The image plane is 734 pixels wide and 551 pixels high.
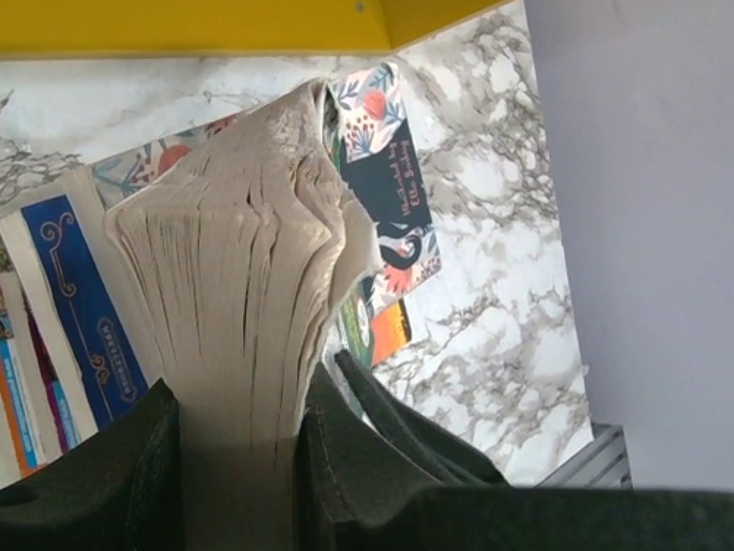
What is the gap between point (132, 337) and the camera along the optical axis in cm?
26.4

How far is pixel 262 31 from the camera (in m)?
0.449

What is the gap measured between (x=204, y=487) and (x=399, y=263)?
0.867 feet

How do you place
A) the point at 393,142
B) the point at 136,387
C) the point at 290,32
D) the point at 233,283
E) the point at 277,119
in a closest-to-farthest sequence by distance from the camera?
1. the point at 233,283
2. the point at 277,119
3. the point at 136,387
4. the point at 393,142
5. the point at 290,32

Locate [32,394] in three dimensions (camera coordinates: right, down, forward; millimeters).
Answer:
(-167, 60, 296)

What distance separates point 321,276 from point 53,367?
229 millimetres

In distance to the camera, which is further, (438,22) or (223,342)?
(438,22)

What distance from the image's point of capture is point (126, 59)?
1.247 feet

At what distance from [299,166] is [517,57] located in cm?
66.6

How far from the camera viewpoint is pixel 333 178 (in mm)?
125

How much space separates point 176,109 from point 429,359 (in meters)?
0.312

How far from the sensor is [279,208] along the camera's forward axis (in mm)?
113

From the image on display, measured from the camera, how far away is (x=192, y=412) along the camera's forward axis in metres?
0.114

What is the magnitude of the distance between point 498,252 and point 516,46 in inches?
9.31

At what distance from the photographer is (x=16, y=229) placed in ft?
0.784

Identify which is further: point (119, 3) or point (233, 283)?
point (119, 3)

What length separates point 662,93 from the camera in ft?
2.340

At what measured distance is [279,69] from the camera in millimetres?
472

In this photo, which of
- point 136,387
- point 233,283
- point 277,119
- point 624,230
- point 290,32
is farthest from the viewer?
point 624,230

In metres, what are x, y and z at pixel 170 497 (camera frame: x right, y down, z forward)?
(-0.031, 0.035, 0.096)

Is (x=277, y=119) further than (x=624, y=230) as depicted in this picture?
No

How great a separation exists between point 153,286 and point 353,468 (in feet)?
0.181

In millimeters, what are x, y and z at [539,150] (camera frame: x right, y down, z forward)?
(190, -141, 752)
